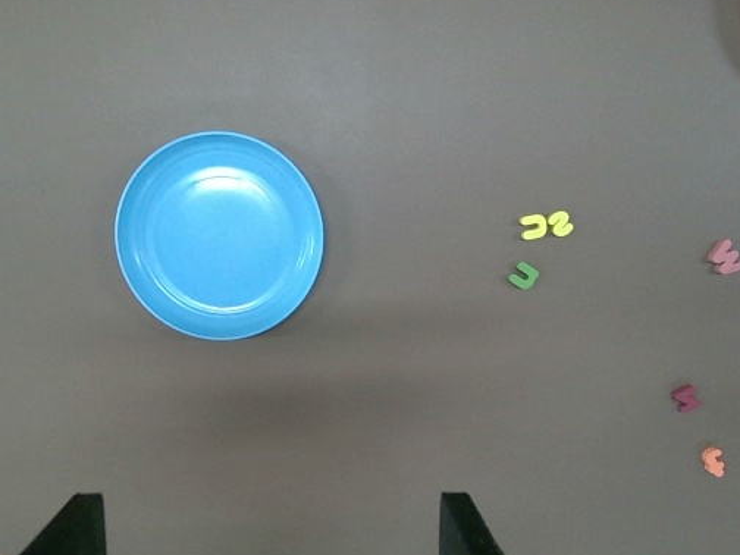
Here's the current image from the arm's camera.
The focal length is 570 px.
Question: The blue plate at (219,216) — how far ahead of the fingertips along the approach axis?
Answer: 39.9 cm.

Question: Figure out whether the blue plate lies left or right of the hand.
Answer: Left.

